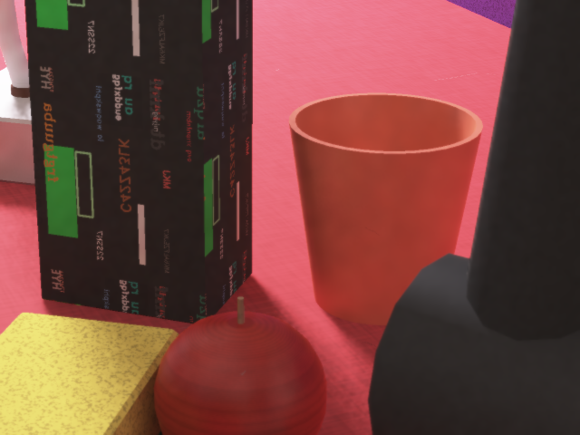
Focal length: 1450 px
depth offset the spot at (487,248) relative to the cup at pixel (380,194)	-28 cm
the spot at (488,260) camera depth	36 cm
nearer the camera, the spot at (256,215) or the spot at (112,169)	the spot at (112,169)
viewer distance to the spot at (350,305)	68 cm
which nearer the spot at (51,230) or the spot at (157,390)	the spot at (157,390)
